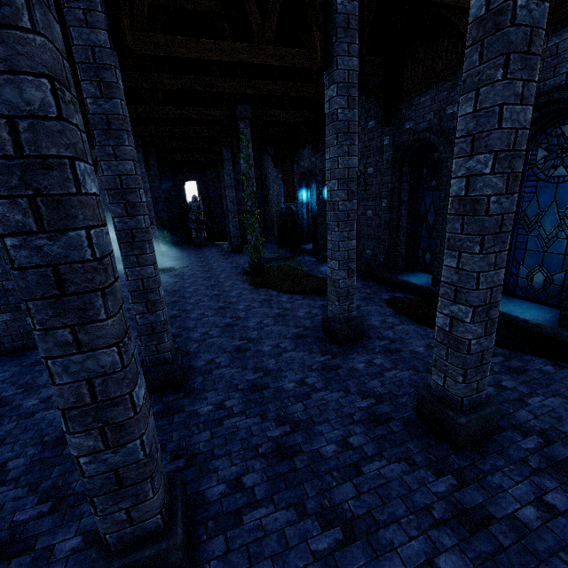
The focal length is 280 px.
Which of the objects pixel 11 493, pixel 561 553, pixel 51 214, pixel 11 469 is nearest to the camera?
pixel 51 214

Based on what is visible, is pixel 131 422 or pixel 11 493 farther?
pixel 11 493

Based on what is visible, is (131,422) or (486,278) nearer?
(131,422)

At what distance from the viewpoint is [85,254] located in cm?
180

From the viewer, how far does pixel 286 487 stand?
11.0ft

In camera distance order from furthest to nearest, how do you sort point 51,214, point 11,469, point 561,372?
point 561,372 → point 11,469 → point 51,214

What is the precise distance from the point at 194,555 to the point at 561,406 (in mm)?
5336

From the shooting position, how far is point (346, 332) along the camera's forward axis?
21.0 feet

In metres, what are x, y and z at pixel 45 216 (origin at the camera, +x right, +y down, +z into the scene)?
(-1.41, -0.40, 1.68)

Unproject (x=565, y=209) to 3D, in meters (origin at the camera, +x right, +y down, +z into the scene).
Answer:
(5.50, -1.46, 5.54)

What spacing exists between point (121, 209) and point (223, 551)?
179 inches

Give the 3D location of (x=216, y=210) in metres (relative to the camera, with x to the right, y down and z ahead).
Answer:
(-6.02, -6.49, 25.17)

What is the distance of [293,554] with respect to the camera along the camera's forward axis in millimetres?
2725

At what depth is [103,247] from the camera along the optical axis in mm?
1935

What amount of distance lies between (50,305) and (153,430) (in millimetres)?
1447

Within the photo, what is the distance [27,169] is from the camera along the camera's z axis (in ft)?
5.24

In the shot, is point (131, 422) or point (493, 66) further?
point (493, 66)

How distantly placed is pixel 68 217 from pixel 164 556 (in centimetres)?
285

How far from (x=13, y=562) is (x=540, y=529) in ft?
17.1

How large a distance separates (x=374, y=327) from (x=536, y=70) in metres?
5.51

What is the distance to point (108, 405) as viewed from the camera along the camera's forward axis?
2.08 meters

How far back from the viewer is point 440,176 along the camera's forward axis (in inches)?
286

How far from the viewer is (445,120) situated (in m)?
7.20
